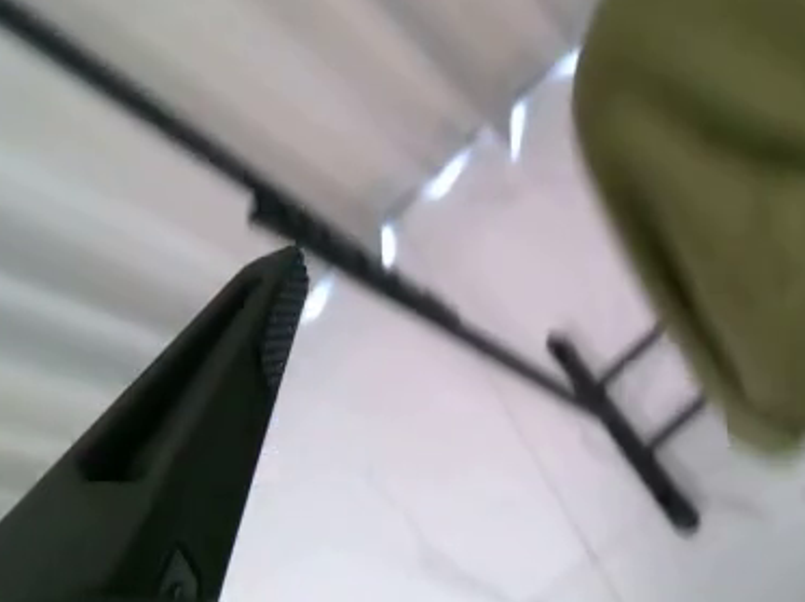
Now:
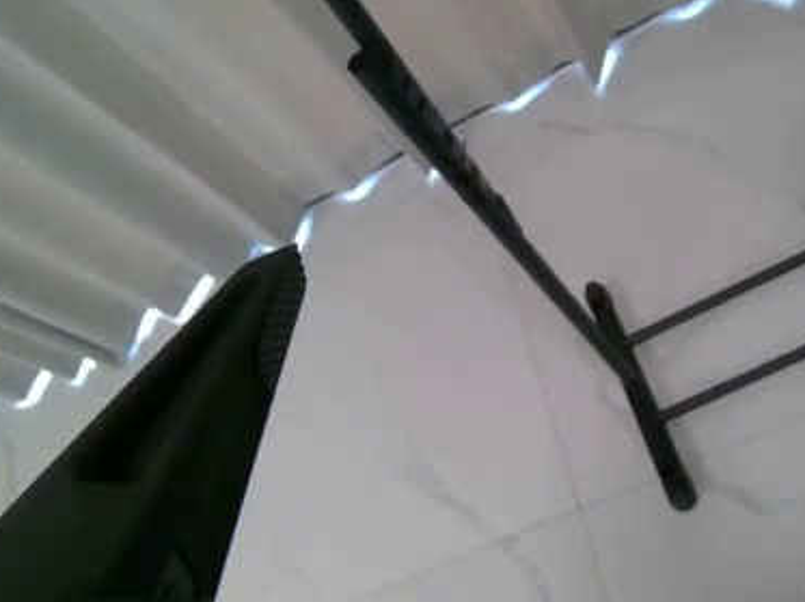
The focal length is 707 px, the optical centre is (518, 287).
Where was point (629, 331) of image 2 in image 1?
[596, 373]
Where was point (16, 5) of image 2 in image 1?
out of view
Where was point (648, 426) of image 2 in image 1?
[637, 459]
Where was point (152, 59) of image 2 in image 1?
[82, 233]
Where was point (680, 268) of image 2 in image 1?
[629, 300]
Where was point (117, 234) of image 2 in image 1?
[88, 405]
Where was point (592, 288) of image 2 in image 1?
[553, 336]
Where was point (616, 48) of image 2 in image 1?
[521, 107]
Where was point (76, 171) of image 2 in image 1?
[33, 357]
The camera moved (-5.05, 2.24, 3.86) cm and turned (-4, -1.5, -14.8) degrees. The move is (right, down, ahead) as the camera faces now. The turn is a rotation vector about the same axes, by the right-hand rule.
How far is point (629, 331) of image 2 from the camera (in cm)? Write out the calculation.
Same point in image 1: (596, 373)
Lens distortion: small
Corrected for the turn = (596, 373) rotated by (4, 1.5, 14.8) degrees = (596, 343)
Disparity in x = 596 - 629 = -33 px
Pixels from centre = 596 - 518 = 78 px
Depth = (focal length * move right - pixels from centre * move ahead) / disparity = (707 * (-5.05) - 78 * 3.86) / (-33) = (-3570.35 - 301.08) / (-33) = -3871.43 / (-33) = 117.3 cm
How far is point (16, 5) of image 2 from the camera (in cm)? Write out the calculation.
Same point in image 1: out of view, so can't triangulate
Estimated depth ≈ 110.3 cm
